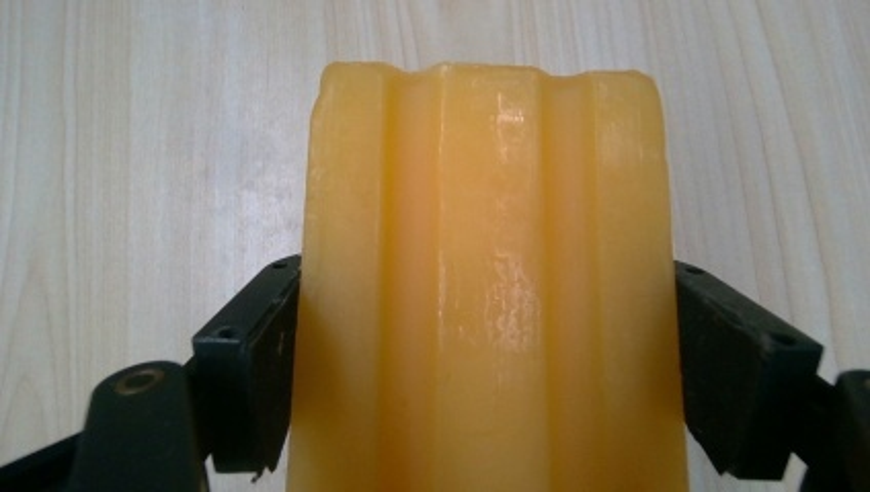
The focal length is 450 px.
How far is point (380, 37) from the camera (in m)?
0.18
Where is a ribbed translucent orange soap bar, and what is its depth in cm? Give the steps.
Location: (487, 380)
Edges: (304, 277), (674, 277)
Size in pixels = 674 - 304 = 370 px
True size ≈ 6.4 cm
Depth = focal length * true size / size in pixels = 450 * 6.4 / 370 = 7.8 cm
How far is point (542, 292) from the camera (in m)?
0.07
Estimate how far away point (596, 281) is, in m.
0.07
